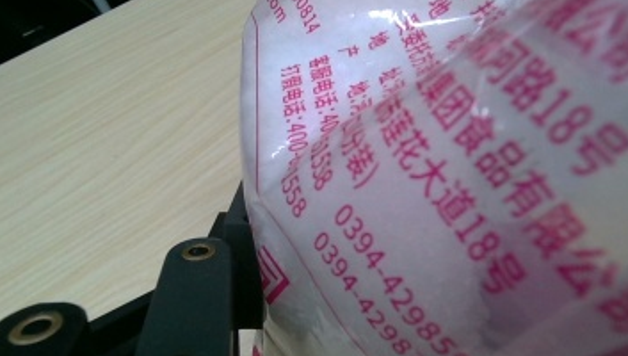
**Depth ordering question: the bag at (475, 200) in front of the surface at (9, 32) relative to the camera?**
Yes.

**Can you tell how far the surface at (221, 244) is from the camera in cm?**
8.0 centimeters.

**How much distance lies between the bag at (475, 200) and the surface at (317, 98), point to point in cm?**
4.5 centimeters.

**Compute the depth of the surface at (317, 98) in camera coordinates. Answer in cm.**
8.5 centimeters.

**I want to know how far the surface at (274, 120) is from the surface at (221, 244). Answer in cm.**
2.9 centimeters.

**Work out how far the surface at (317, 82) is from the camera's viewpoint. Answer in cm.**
8.6 centimeters.

